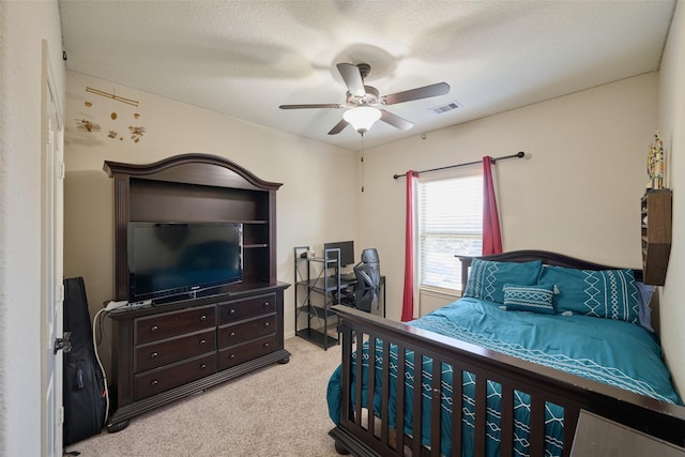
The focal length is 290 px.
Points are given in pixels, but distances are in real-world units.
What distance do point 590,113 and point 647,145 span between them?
498 mm

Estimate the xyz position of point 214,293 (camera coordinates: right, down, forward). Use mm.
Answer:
(-1169, 597, 2605)

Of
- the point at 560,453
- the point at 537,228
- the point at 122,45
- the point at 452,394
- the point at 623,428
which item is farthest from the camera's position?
the point at 537,228

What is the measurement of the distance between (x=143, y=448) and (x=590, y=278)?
139 inches

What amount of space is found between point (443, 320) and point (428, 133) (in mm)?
2520

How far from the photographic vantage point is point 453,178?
353cm

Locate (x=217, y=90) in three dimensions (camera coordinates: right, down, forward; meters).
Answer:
(-1.13, -1.25, 2.58)

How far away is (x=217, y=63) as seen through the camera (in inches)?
85.2

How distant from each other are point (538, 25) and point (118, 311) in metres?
3.41

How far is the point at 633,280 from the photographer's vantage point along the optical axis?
2.24m

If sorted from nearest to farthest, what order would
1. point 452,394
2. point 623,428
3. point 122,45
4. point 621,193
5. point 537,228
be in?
point 623,428, point 452,394, point 122,45, point 621,193, point 537,228

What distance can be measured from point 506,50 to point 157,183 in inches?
120

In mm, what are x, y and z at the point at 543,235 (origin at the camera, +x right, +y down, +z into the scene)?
(2006, 75, 2850)

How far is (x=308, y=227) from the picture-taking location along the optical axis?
3.90 meters

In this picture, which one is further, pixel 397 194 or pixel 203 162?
pixel 397 194

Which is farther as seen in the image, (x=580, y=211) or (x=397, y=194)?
(x=397, y=194)

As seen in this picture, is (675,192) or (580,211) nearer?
(675,192)

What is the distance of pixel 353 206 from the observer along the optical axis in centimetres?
457

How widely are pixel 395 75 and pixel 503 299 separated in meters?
2.21

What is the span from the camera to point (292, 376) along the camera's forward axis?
106 inches

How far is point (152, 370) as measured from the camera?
7.21 ft

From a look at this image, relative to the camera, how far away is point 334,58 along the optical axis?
2.09m

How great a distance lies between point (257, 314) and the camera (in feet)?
9.21
